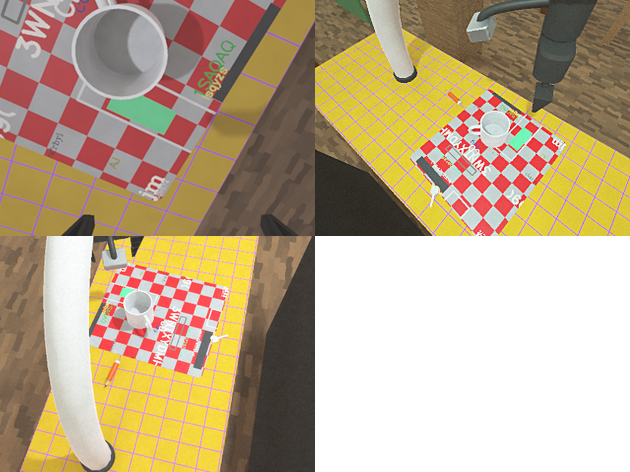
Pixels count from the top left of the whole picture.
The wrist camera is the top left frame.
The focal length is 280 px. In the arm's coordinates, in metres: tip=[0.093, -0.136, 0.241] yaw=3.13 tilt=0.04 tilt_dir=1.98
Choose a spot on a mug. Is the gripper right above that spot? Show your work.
Mug: pixel (118, 45)
Where the gripper would land: (166, 104)
Error right in the picture: about -0.056 m
Error up in the picture: about 0.074 m
Picture right, in the arm's axes = (cos(yaw), sin(yaw)) = (cos(3.13), sin(3.13)) = (-1.000, 0.012)
Picture up, in the arm's axes = (-sin(yaw), cos(yaw)) = (-0.012, -1.000)
Move = error right * picture right + error up * picture up = -0.056 * (-1.000, 0.012) + 0.074 * (-0.012, -1.000) = (0.055, -0.075) m
Goal = tip + move = (0.093, -0.136) + (0.055, -0.075) = (0.148, -0.211) m
Length of the move = sqrt(0.055^2 + (-0.075)^2) = 0.093 m
Lined up (within 0.02 m)? 0.093 >= 0.02, so no
